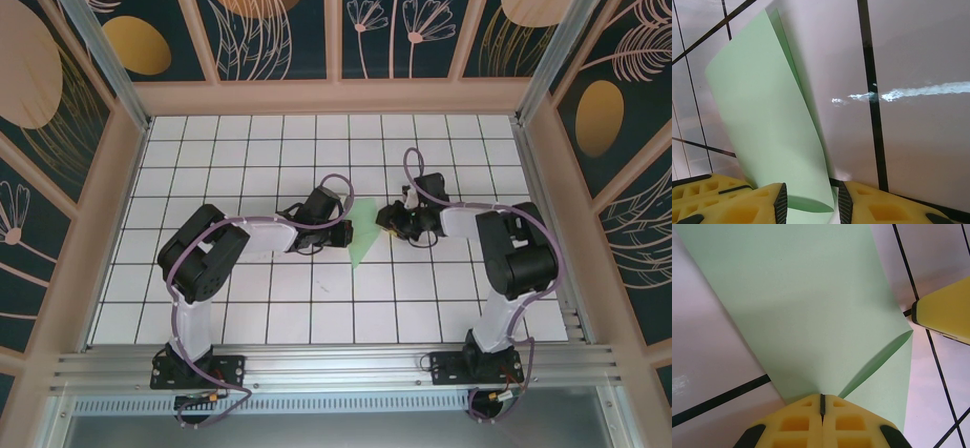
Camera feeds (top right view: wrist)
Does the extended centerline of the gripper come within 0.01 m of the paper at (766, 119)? no
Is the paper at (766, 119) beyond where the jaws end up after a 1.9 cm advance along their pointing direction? yes
